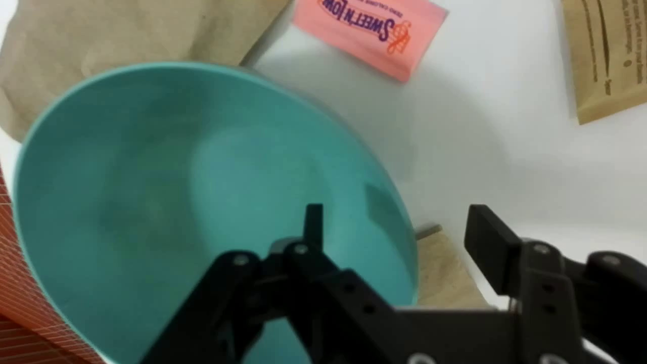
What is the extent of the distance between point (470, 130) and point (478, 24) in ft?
0.159

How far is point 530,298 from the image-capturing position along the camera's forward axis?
0.297 ft

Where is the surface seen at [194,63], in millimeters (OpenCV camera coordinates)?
(-40, -37, 113)

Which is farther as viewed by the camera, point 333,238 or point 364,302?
point 333,238

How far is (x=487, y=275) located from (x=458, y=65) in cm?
9.4

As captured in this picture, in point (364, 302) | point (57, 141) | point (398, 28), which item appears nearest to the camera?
point (364, 302)

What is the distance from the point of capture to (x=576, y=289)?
4.47 inches

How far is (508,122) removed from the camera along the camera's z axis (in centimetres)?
17.9

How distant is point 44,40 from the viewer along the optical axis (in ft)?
0.590

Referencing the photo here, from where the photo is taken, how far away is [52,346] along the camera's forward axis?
71.5 centimetres

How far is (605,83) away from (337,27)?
12.1 centimetres

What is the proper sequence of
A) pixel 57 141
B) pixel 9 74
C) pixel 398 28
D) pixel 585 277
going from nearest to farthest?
pixel 585 277 < pixel 57 141 < pixel 398 28 < pixel 9 74

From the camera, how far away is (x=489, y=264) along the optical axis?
0.142 m

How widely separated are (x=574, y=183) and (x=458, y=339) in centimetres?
14.5

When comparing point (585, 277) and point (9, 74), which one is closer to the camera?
point (585, 277)

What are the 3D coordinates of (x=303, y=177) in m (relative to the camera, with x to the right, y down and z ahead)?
(-0.012, -0.003, 0.197)

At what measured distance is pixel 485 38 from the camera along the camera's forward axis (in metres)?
0.165

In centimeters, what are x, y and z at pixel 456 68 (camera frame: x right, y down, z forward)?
(6.0, -5.3, 17.2)

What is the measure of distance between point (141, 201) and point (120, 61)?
0.071 m

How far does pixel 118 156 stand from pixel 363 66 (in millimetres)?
123

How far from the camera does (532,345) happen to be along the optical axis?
0.073 m

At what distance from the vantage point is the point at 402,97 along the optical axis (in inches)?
7.10
